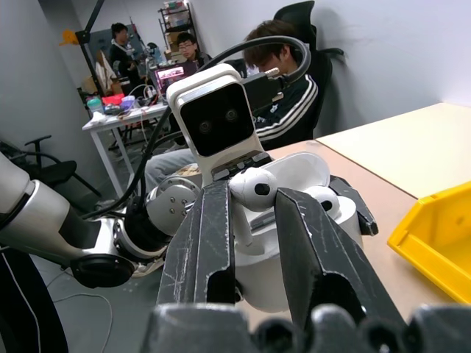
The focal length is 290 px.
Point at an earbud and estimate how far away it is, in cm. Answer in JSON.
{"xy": [254, 187], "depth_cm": 9.6}
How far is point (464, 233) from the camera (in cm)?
33.8
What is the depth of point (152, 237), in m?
0.302
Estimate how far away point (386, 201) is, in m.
0.451
